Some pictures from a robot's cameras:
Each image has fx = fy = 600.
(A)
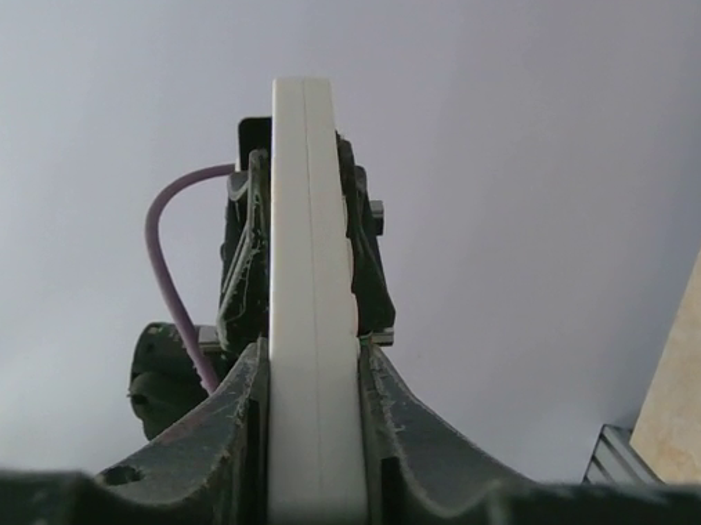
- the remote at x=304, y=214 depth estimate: 15.9 cm
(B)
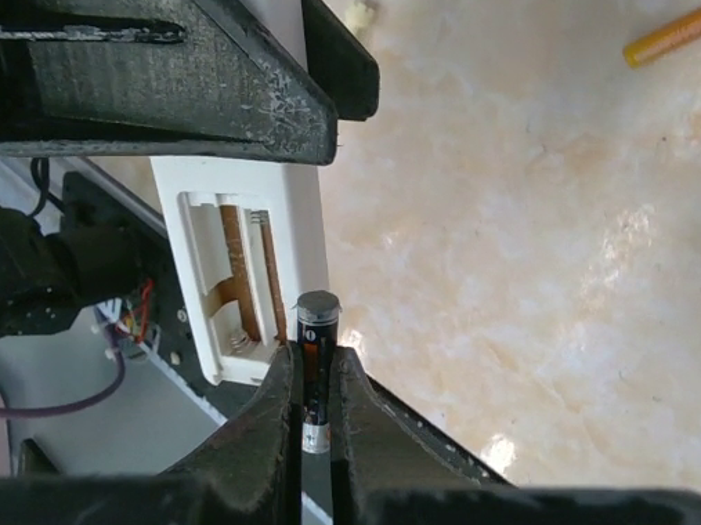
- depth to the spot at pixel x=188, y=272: 15.1 cm
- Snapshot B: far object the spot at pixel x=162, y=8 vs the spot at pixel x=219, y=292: the spot at pixel x=219, y=292
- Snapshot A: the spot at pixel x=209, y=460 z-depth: 7.8 cm
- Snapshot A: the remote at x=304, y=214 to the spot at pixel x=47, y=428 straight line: 71.6 cm
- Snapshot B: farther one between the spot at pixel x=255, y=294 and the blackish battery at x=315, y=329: the spot at pixel x=255, y=294
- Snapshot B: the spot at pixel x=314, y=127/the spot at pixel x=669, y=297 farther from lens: the spot at pixel x=669, y=297
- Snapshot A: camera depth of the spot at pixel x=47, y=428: 73.3 cm
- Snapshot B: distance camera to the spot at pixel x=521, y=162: 28.9 cm
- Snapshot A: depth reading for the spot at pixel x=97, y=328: 70.1 cm
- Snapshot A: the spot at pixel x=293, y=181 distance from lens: 16.8 cm
